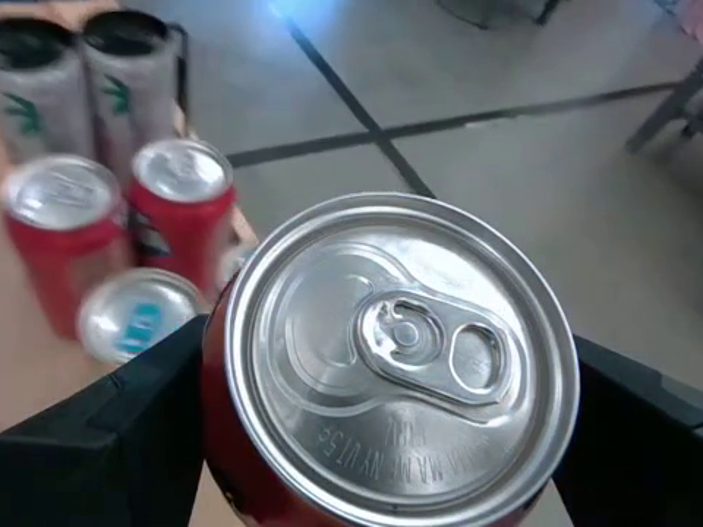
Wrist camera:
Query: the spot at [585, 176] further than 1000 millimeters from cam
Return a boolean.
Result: true
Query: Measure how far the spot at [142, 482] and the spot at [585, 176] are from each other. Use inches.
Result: 97.9 inches
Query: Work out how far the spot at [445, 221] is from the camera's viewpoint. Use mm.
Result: 83 millimeters
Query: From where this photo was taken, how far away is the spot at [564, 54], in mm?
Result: 3001 millimeters
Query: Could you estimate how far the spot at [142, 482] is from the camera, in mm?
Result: 66 millimeters
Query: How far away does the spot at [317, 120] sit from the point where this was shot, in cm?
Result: 198.0 centimeters
